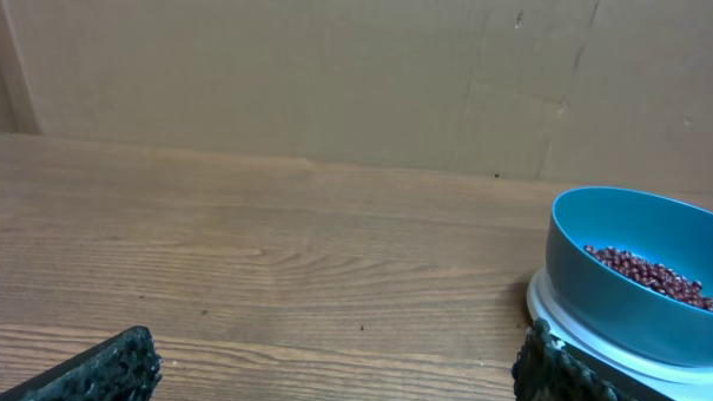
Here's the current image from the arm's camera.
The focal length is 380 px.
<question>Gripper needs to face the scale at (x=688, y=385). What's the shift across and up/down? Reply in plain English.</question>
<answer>The planar move that aligns the end effector with the scale at (x=688, y=385) is 0.236 meters to the right and 0.148 meters down.</answer>
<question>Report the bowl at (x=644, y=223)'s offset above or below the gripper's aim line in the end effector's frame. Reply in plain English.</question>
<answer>In gripper coordinates, the vertical correction needed to align with the bowl at (x=644, y=223) is 0.091 meters down.</answer>
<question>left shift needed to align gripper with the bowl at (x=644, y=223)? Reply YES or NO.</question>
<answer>NO.</answer>
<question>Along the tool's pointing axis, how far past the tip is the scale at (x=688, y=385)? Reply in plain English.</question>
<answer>For the fingertips to be even with the scale at (x=688, y=385), the arm must advance 0.112 meters.</answer>
